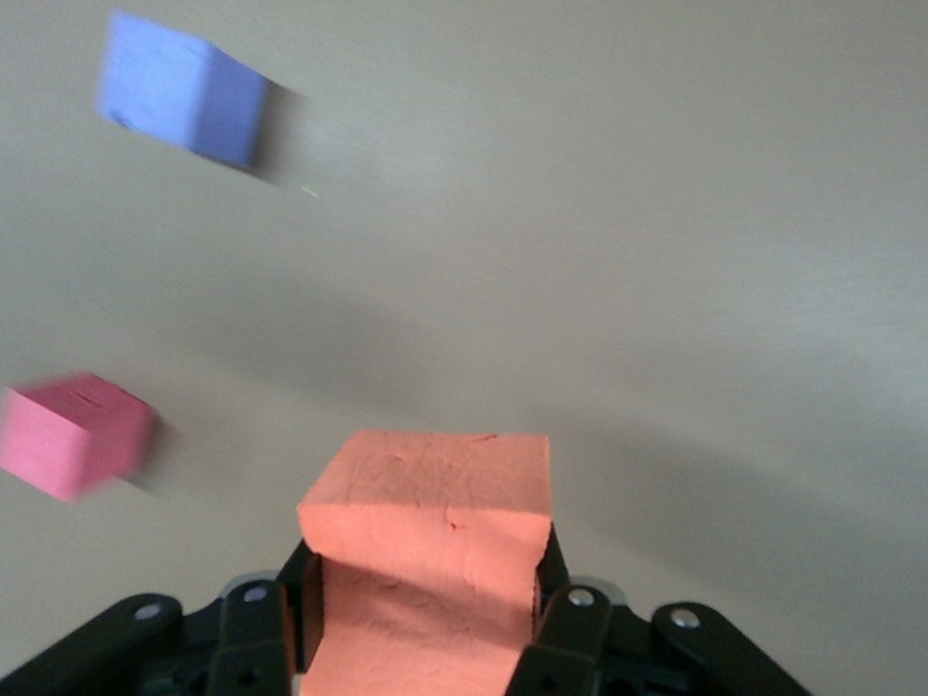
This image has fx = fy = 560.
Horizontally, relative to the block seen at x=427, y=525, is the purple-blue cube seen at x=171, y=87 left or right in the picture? left
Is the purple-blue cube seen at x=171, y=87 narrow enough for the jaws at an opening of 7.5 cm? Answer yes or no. yes
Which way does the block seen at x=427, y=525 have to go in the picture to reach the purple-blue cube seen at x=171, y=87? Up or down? up
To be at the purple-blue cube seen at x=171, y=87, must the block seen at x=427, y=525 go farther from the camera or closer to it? farther
